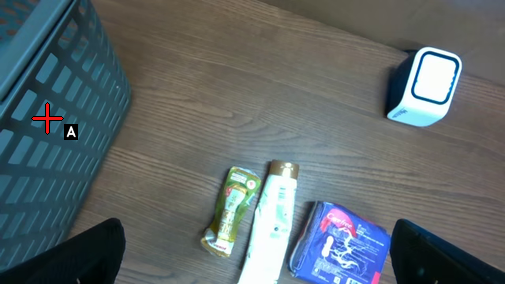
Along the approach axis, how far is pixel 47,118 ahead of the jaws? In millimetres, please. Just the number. 155
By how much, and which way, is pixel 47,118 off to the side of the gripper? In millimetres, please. left by 195
